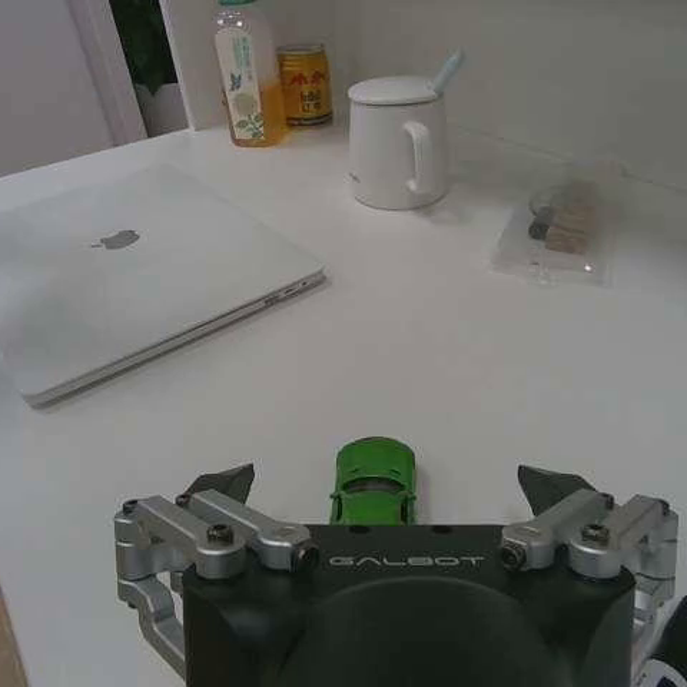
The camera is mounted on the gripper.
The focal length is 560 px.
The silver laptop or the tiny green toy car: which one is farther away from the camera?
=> the silver laptop
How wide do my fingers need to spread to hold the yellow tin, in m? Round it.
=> 0.06 meters
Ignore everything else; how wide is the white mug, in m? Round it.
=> 0.08 meters
